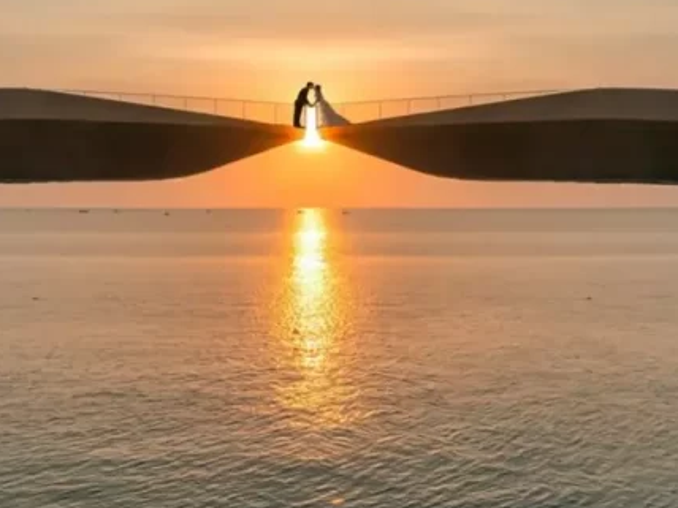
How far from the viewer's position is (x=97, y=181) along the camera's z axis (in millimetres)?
36553

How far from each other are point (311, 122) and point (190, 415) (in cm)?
2316

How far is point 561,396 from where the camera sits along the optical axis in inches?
2210

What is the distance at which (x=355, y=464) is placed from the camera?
4010 centimetres

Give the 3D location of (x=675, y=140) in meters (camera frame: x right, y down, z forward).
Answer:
(12.07, -4.10, 33.14)

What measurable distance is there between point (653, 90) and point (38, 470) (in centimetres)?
2812

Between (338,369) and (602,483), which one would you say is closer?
(602,483)

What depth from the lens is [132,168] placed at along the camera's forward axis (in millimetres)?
35592

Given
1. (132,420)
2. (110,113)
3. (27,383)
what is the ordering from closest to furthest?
(110,113)
(132,420)
(27,383)

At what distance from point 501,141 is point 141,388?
110 ft

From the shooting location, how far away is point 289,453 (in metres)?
41.9

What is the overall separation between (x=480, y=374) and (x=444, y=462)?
25.0m

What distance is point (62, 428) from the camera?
4609cm

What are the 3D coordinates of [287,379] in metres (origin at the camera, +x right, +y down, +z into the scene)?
(-3.60, 8.71, 63.85)

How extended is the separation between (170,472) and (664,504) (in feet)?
63.6

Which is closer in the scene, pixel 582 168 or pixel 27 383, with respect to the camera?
pixel 582 168

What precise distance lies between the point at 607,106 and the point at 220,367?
42573 mm

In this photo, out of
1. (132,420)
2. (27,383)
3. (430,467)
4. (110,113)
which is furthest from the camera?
(27,383)

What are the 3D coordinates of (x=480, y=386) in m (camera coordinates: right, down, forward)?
(9.06, 8.52, 59.13)

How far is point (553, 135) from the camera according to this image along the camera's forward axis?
107 feet

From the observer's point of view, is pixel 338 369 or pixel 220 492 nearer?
pixel 220 492

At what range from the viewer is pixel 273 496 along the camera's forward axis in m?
35.0

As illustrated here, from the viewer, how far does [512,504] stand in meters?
34.0
